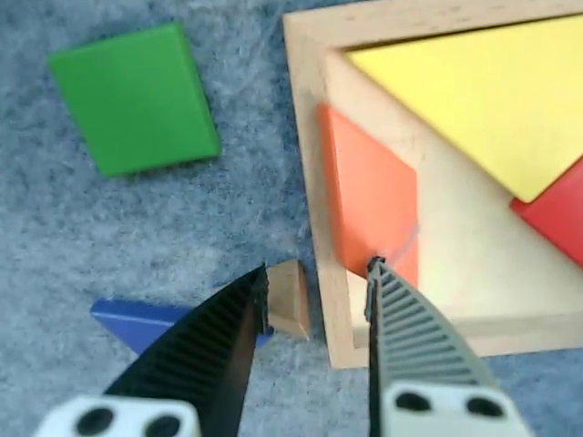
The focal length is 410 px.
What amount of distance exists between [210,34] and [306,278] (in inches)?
3.29

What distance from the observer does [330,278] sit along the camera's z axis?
13.7 cm

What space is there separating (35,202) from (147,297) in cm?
4.9

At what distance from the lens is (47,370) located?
171 millimetres

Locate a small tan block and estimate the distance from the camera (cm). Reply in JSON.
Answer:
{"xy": [289, 299], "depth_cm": 13.4}

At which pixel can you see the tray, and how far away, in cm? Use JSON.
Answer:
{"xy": [305, 137], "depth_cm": 11.4}

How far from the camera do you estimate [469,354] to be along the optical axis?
8.7cm

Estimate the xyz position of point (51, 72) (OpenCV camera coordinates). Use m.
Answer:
(-0.067, -0.041, 0.116)

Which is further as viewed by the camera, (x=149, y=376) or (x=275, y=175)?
(x=275, y=175)

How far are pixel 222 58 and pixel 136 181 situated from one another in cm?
4.7

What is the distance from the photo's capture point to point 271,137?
0.12 m

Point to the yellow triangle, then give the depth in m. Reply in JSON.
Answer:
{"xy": [474, 101], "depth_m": 0.108}

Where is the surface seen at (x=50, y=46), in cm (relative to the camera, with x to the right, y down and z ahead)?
(-6.6, -4.7, 11.3)

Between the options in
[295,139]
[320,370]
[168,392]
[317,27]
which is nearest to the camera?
[168,392]

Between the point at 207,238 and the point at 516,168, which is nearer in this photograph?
the point at 516,168

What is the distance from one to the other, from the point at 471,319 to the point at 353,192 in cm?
7.4

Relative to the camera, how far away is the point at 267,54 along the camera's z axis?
0.368 ft

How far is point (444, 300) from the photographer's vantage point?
5.78 inches

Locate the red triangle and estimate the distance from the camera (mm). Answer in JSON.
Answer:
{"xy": [556, 219], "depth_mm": 122}

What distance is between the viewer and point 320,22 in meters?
0.10

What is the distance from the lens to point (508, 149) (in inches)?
4.46
